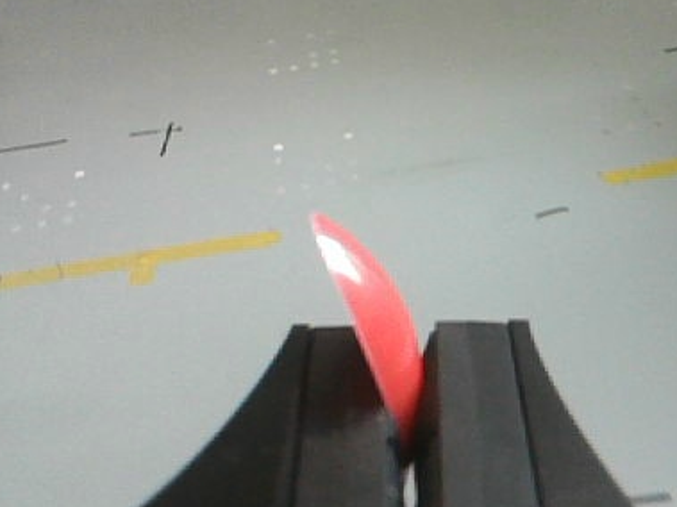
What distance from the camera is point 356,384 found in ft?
0.37

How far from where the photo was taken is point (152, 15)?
2.53 metres

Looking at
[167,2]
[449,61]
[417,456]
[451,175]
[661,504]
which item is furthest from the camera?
[167,2]

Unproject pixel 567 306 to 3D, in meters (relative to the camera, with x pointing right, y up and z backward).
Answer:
(0.385, -0.089, -1.478)

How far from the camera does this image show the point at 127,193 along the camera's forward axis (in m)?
1.90

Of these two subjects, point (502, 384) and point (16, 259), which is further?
point (16, 259)

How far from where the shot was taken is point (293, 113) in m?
2.04

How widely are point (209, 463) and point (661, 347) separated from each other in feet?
4.57

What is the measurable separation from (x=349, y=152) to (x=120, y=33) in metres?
0.95

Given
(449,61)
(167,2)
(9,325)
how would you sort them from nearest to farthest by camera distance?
1. (9,325)
2. (449,61)
3. (167,2)

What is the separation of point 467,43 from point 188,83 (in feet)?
2.33

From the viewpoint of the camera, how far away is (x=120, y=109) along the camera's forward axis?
7.097 ft

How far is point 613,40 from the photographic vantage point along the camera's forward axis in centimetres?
208.8

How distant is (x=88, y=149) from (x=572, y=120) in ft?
3.58

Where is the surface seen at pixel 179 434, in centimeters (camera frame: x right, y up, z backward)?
(-24.0, -27.4, -141.2)

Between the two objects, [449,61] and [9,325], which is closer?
[9,325]

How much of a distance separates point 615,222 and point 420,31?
34.94 inches

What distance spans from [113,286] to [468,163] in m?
0.74

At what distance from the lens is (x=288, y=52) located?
2.27 meters

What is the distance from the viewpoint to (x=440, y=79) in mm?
2068

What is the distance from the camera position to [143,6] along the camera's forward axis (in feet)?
8.47

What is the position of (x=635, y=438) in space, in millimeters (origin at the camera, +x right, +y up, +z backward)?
(426, -265, -1275)

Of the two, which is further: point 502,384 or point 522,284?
point 522,284
